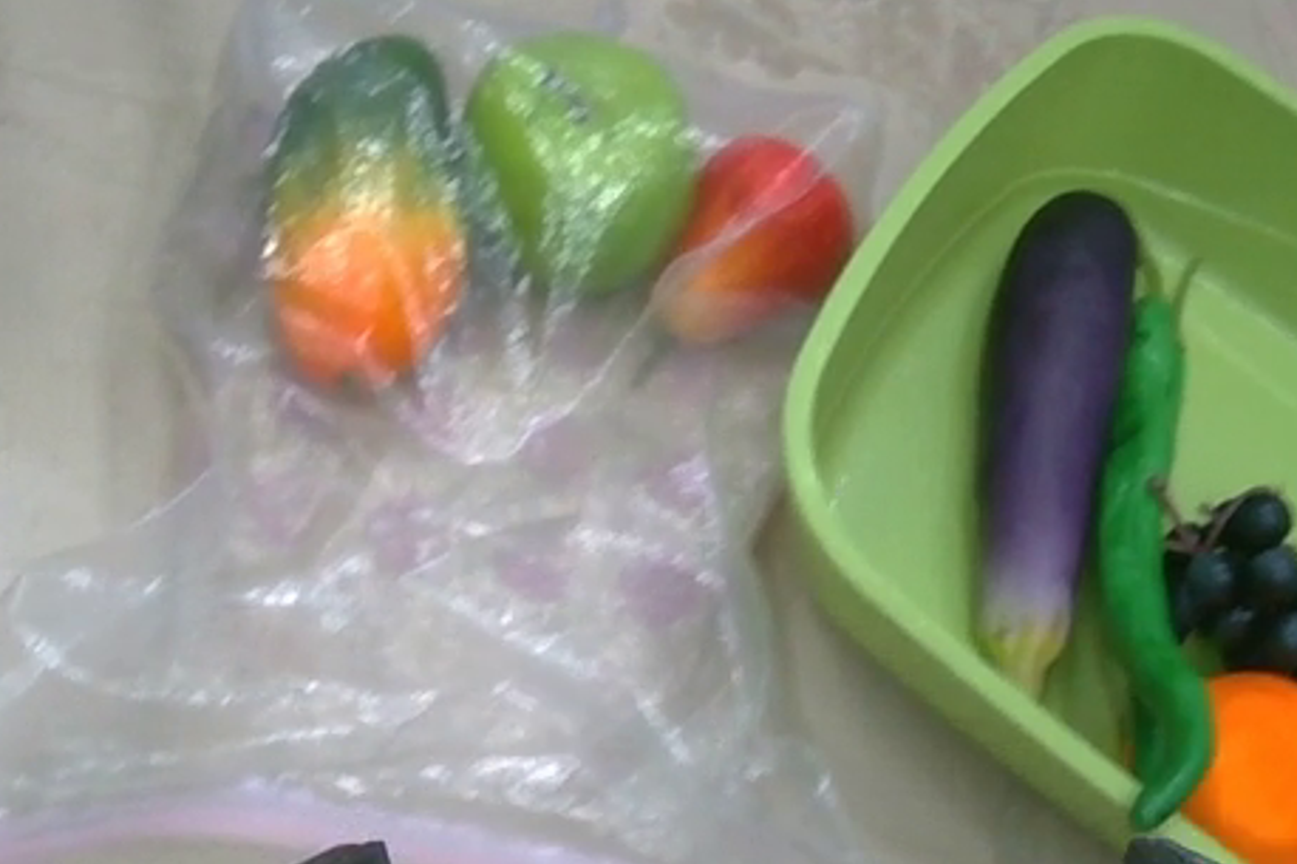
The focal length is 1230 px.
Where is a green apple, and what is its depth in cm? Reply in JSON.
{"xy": [570, 103], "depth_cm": 38.0}
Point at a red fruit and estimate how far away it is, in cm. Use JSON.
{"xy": [763, 250], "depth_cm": 40.7}
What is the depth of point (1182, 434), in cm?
48.1
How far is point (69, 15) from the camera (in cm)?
42.1
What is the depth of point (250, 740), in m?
0.28
